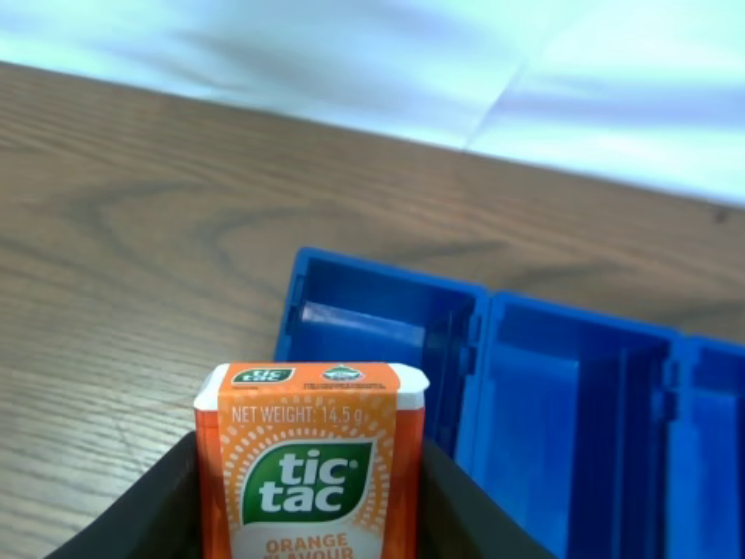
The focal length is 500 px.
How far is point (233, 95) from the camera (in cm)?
36.0
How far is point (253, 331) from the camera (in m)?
0.326
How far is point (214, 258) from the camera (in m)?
0.339
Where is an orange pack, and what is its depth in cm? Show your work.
Pixel: (308, 426)
Opposite edges: (200, 461), (419, 461)
Size in pixels = 419 − 200 = 219 px
True size ≈ 3.2 cm
Distance from the camera = focal length × true size / size in pixels = 500 × 3.2 / 219 = 7.3 cm
